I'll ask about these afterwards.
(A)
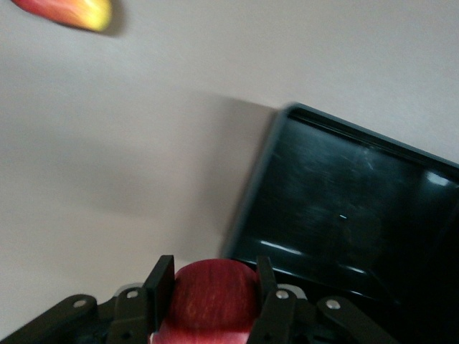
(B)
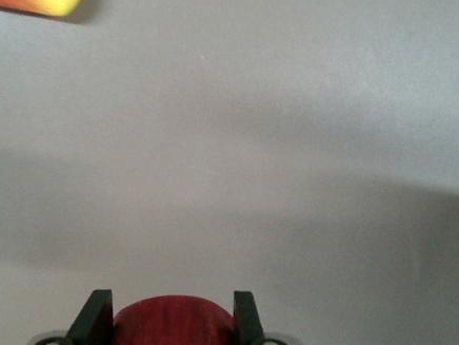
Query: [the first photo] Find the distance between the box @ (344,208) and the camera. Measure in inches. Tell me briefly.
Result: I'd say 15.9 inches.
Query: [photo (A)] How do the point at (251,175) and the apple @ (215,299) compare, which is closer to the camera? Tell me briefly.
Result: The apple @ (215,299) is closer to the camera.
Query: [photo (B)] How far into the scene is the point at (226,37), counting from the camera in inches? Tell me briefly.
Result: It's roughly 11.6 inches from the lens.
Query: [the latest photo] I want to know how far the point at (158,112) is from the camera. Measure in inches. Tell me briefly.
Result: Its depth is about 11.9 inches.
